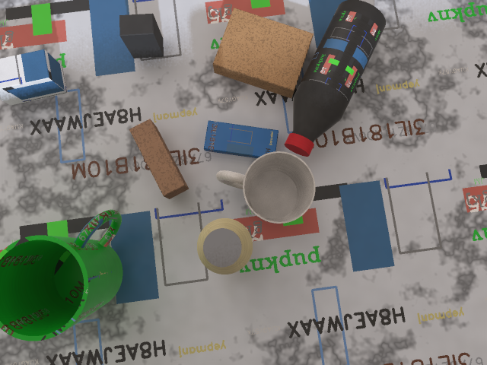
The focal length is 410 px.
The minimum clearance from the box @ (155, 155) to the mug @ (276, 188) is 1.4 inches.
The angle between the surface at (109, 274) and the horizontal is 87 degrees.
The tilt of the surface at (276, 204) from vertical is 90 degrees.
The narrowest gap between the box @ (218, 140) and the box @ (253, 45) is 1.8 inches.
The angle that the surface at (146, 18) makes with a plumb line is 89 degrees.
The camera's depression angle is 83 degrees.
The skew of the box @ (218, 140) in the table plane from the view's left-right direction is 8 degrees.
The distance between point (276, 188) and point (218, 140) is 3.4 inches.
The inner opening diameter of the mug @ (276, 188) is 2.7 inches.
